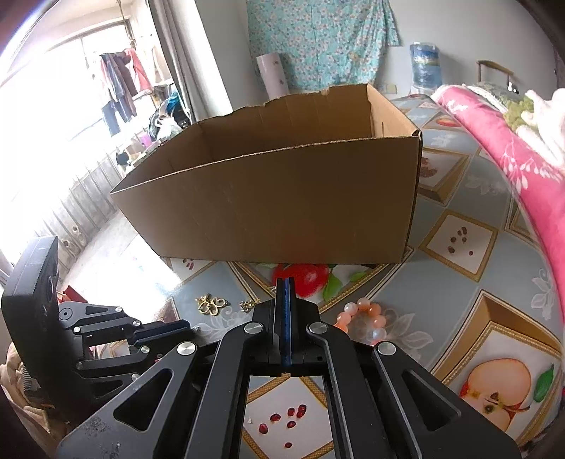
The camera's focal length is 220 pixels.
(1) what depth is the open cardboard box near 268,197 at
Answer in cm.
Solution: Roughly 14.1 centimetres
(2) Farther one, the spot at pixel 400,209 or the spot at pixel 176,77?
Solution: The spot at pixel 176,77
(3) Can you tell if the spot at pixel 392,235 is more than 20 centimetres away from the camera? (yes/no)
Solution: No
